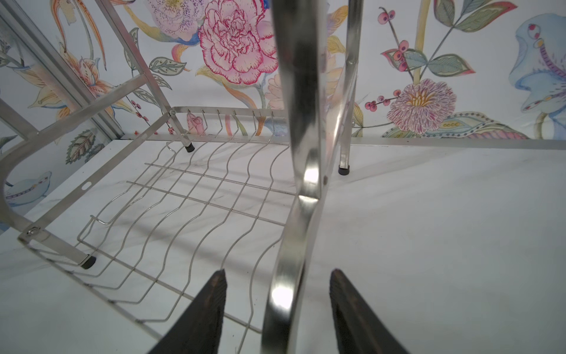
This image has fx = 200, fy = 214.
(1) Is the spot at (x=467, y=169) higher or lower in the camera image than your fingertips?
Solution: higher
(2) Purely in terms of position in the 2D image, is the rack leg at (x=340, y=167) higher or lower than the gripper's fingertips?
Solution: higher
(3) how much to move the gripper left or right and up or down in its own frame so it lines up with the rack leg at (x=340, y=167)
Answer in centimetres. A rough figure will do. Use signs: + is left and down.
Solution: (-10, 4)
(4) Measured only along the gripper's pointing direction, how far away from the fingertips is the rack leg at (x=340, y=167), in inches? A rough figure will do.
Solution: 8
